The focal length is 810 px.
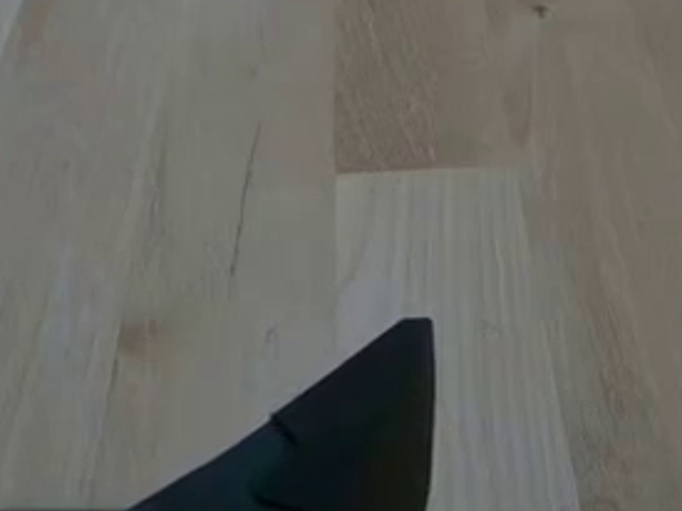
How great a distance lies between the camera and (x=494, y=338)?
166 mm

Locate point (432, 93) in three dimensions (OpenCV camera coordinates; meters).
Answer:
(0.024, -0.043, 0.210)

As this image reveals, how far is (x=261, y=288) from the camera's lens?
177mm

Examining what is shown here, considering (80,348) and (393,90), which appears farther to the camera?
(393,90)

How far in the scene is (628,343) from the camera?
0.534 ft

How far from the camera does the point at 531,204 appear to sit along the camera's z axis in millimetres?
186

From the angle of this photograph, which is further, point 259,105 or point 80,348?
point 259,105

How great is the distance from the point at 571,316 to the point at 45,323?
108 millimetres

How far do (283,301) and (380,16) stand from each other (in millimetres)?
97

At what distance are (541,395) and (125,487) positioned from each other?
79 mm

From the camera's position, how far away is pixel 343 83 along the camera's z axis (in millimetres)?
213

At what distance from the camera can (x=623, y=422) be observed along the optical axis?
0.153m

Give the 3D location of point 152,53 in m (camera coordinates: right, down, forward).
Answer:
(-0.049, -0.054, 0.225)

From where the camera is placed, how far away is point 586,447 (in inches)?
5.92

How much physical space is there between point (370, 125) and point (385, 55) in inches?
1.07

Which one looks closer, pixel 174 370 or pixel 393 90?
pixel 174 370

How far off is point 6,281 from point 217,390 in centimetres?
5.4

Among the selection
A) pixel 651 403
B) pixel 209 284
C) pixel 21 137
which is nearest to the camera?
pixel 651 403

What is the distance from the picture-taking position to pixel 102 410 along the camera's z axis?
164 mm

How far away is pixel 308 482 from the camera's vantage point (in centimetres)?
6.6

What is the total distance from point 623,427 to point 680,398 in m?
0.014

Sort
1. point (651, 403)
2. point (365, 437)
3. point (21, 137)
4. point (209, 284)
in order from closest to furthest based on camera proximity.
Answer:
point (365, 437) < point (651, 403) < point (209, 284) < point (21, 137)

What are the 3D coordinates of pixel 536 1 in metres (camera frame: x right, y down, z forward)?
(0.058, -0.075, 0.230)
